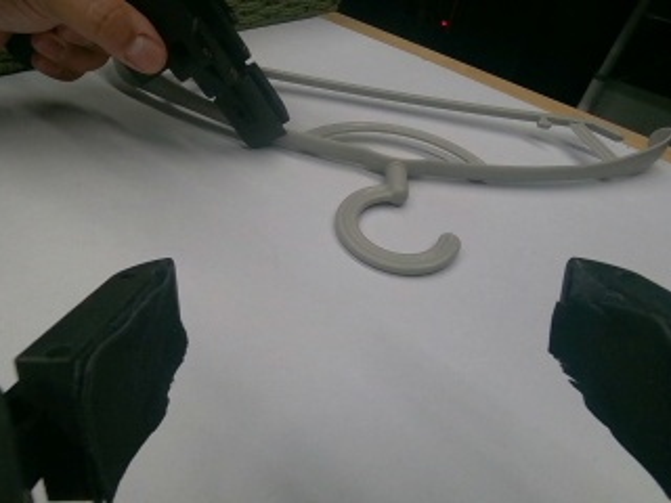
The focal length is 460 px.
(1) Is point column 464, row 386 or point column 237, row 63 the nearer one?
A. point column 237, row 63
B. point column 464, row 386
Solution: B
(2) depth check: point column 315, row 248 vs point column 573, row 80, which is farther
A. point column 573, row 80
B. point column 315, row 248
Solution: A
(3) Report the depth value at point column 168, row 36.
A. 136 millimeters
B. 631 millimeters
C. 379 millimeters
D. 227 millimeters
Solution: D
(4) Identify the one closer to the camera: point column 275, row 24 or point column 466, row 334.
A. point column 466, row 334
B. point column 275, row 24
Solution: A
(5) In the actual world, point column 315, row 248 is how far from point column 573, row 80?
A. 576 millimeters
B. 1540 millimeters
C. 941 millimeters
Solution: B
